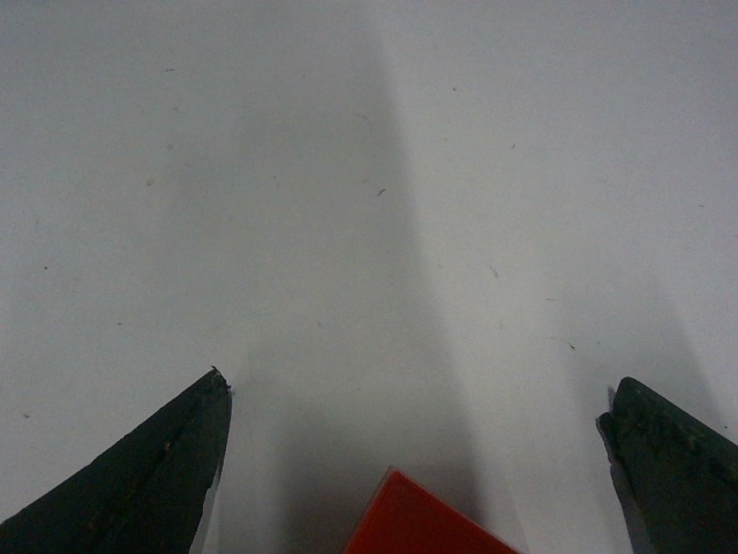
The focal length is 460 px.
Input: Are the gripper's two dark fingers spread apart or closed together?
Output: The two fingers are spread apart, with a wide gap between them.
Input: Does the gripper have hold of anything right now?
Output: No, neither of its visible fingertips is touching an object, though a red one lies between them at the bottom edge.
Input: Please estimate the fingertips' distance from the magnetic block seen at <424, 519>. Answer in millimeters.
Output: 31 mm.
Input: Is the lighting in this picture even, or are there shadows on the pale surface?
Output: The lighting is dim and uneven, with soft shadows falling across the pale surface.
